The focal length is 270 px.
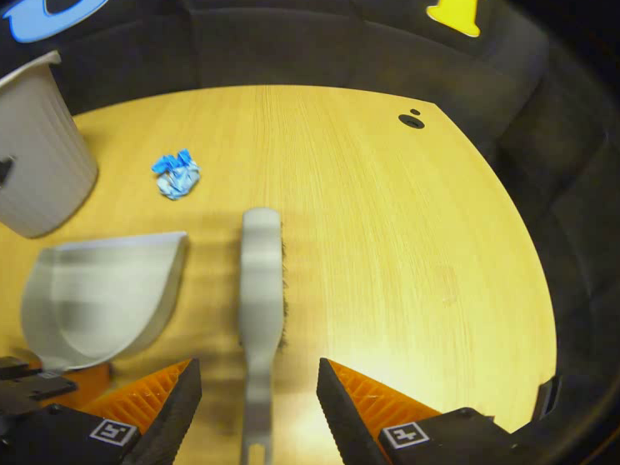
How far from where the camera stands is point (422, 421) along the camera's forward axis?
0.069m

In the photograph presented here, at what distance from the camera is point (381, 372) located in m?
0.223

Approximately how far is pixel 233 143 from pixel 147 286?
0.273m

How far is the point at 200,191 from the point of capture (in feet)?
1.071

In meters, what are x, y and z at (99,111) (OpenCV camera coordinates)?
(-0.494, -0.369, 0.445)

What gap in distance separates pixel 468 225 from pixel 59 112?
575 millimetres

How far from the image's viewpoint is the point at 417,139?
452mm

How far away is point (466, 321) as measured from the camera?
26.2 centimetres

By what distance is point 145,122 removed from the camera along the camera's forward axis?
0.414 metres

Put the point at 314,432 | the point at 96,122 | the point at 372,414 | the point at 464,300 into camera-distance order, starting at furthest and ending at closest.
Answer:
the point at 96,122 > the point at 464,300 > the point at 314,432 > the point at 372,414

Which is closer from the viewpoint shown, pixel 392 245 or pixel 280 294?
pixel 280 294

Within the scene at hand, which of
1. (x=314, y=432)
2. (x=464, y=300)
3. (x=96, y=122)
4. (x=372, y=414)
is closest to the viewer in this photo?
(x=372, y=414)

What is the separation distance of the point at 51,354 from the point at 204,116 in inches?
19.41

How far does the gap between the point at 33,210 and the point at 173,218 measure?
0.212 meters

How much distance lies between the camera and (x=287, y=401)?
200 mm

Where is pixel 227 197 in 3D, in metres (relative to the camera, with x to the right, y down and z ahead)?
(-0.102, -0.051, 0.324)

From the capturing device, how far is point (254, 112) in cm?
44.6

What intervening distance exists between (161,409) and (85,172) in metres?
0.389

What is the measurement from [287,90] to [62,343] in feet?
2.106

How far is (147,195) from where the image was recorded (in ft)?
1.034

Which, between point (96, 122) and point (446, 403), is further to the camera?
point (96, 122)

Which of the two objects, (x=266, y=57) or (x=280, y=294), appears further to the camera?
(x=266, y=57)

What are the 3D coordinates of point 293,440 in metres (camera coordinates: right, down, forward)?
(-0.002, 0.217, 0.177)
